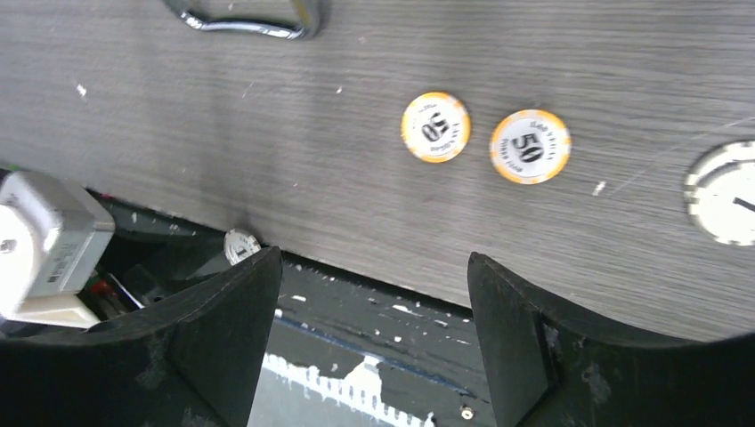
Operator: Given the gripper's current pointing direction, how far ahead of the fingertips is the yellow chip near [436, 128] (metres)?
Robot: 0.097m
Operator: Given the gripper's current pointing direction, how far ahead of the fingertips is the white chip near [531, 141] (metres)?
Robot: 0.077m
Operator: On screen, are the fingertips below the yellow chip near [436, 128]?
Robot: yes
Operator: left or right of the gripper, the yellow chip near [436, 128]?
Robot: right
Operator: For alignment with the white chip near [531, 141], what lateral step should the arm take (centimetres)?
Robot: 8.3cm to the right
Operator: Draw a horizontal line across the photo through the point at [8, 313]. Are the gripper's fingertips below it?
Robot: no
